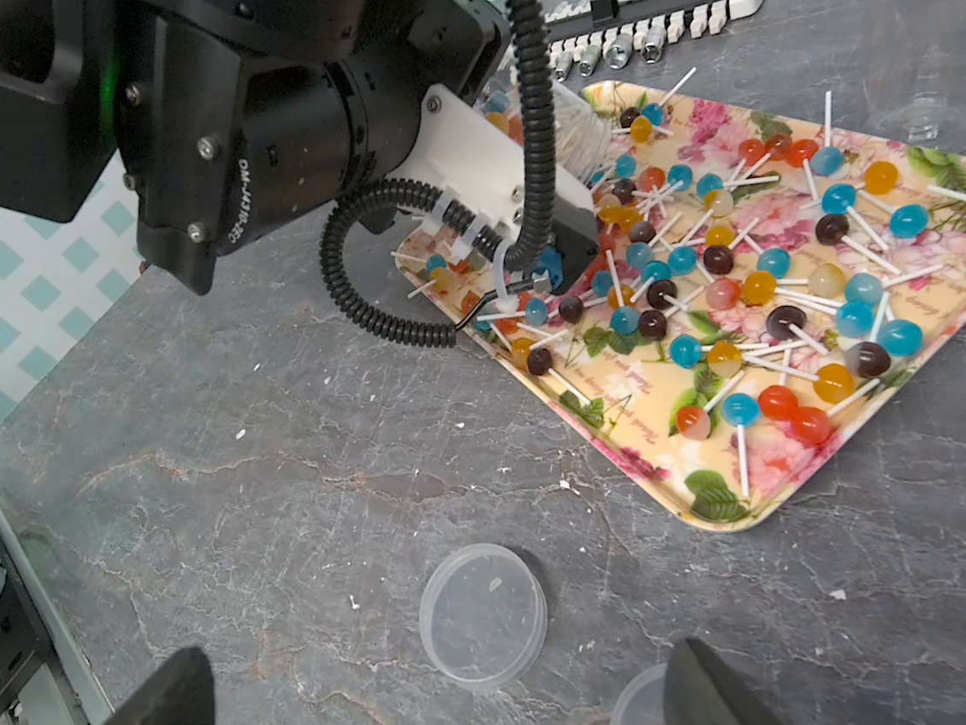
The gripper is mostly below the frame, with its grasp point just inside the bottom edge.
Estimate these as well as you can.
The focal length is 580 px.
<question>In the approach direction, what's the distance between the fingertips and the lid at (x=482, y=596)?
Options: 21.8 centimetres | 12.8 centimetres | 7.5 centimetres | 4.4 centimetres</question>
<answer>12.8 centimetres</answer>
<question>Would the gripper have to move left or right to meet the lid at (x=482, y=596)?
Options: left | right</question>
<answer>right</answer>
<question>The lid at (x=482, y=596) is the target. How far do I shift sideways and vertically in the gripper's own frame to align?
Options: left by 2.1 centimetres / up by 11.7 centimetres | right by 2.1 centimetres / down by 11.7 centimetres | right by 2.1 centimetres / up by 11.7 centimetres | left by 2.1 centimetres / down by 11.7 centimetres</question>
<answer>right by 2.1 centimetres / down by 11.7 centimetres</answer>
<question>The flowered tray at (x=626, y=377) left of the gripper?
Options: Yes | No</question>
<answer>No</answer>
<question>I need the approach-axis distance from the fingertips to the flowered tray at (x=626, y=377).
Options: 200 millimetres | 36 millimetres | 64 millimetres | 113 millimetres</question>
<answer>200 millimetres</answer>
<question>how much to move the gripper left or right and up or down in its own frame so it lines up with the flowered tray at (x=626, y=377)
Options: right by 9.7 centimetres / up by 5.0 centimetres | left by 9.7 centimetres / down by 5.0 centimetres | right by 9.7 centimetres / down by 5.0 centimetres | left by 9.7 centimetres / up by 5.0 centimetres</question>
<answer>right by 9.7 centimetres / down by 5.0 centimetres</answer>
